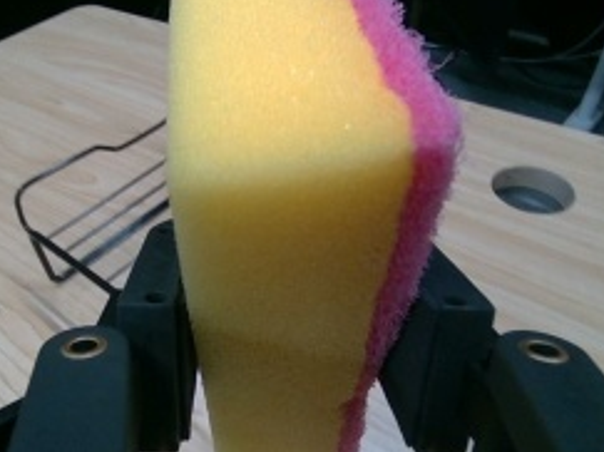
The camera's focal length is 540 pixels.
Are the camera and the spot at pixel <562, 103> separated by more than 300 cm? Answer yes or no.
no
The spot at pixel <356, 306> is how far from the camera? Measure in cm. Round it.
about 6 cm
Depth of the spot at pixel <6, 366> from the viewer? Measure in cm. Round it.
about 26 cm
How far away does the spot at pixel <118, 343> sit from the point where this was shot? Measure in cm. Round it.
about 7 cm
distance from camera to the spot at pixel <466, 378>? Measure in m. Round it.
about 0.08 m
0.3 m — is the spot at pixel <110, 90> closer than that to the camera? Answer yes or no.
no
